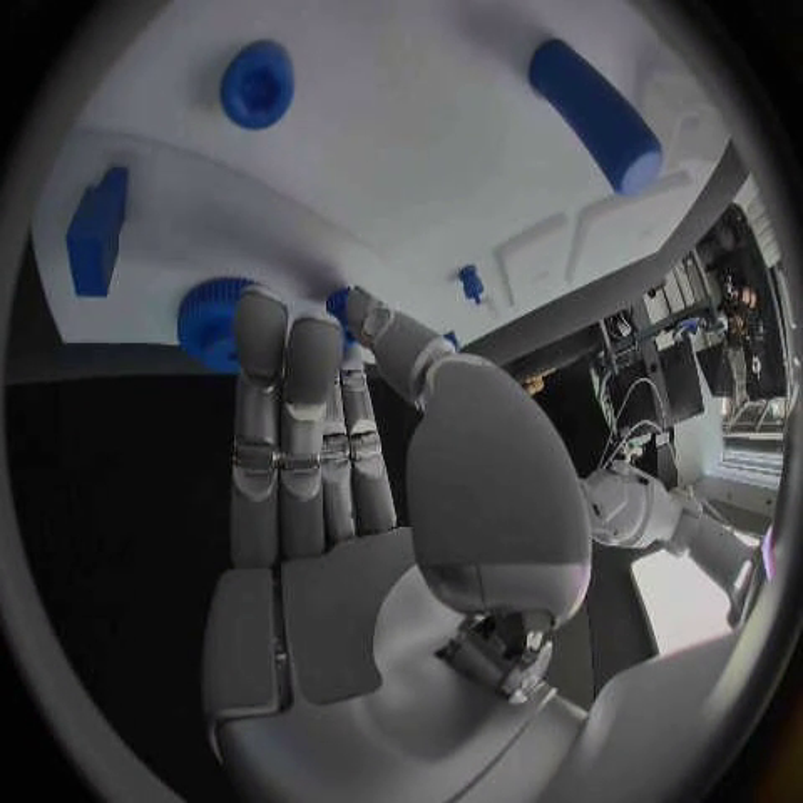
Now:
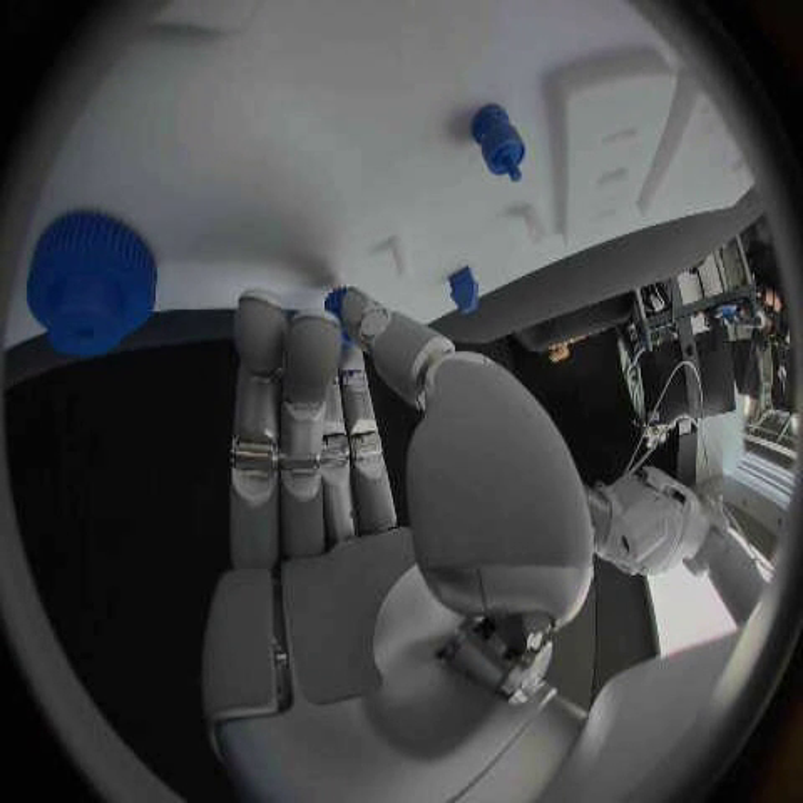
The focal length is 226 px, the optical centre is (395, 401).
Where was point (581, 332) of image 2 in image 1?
[553, 364]
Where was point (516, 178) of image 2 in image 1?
[483, 300]
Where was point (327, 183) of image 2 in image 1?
[391, 295]
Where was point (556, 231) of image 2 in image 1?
[513, 304]
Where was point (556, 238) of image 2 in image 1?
[513, 307]
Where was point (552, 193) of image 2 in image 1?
[507, 287]
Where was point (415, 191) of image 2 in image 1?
[431, 298]
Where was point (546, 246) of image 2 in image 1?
[507, 312]
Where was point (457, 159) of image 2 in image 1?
[455, 283]
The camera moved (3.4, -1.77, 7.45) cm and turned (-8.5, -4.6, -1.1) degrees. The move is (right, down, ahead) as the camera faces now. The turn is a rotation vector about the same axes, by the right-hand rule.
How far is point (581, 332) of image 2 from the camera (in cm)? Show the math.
Match in image 1: (553, 364)
Lens distortion: too large to triangulate
Depth ≈ 95.0 cm
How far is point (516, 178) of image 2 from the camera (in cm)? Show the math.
Match in image 1: (483, 300)
Lens distortion: too large to triangulate
Depth ≈ 5.1 cm
